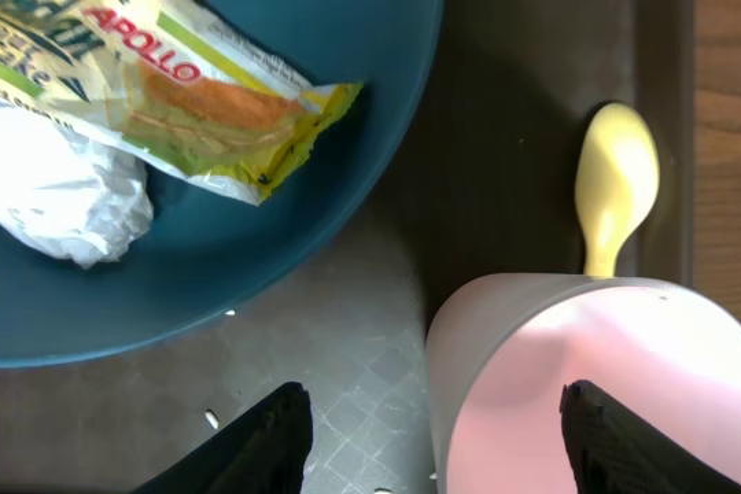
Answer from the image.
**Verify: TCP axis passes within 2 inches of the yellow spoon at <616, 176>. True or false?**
False.

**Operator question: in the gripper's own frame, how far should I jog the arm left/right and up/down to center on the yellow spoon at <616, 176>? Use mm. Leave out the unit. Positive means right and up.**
(70, 22)

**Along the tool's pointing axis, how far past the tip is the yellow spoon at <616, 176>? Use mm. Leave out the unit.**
93

